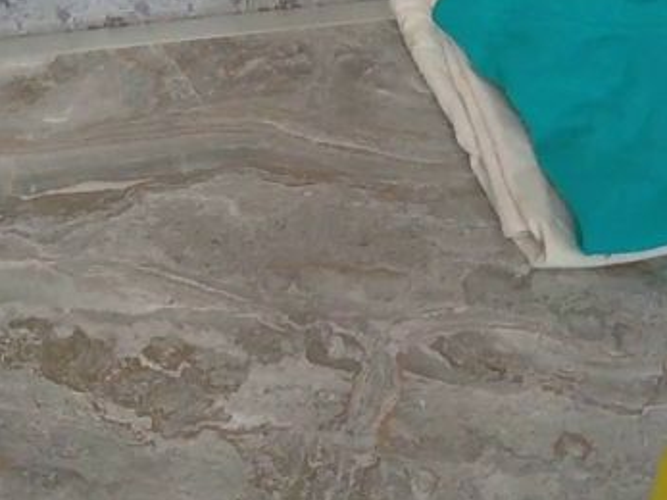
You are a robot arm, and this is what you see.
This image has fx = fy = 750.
Pulling the teal t-shirt at x=658, y=104 toward the side edge of the photo it's farthest from: left or right? left
To tow the white cloth at x=477, y=114 closer to the centre of the photo, which side of it should the rope be tied to, left or right? left
